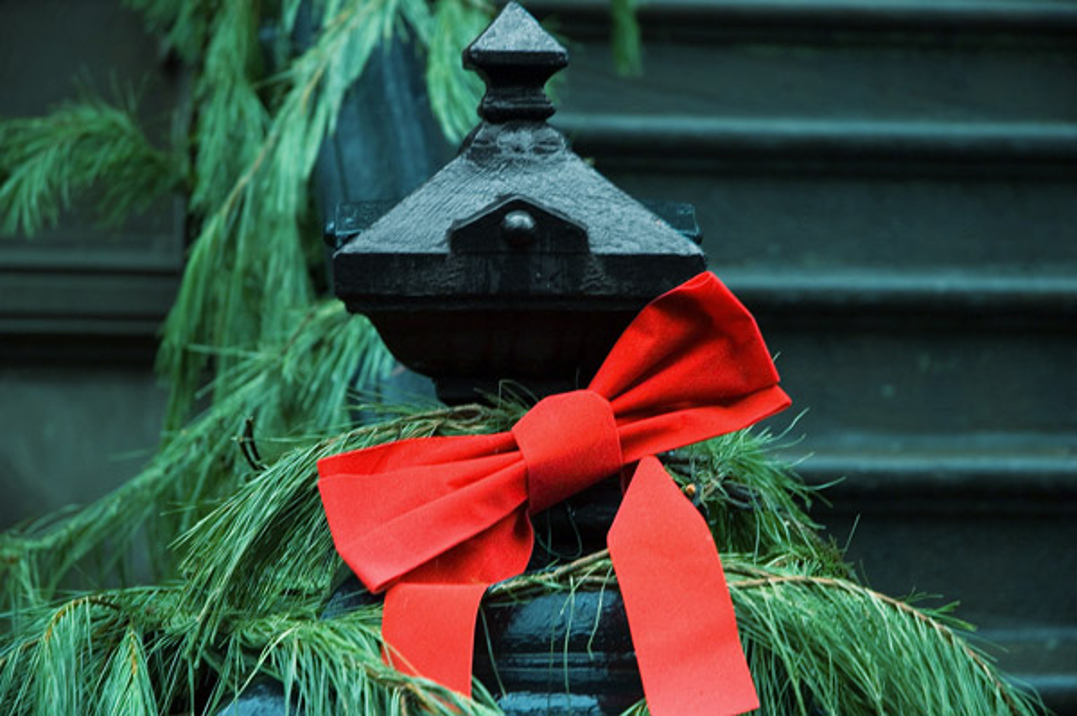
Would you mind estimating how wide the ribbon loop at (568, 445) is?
6.0 cm

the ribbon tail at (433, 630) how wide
6.1 cm

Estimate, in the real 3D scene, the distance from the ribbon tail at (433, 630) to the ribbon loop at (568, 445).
13.1 cm

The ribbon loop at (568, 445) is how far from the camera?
110.3 cm

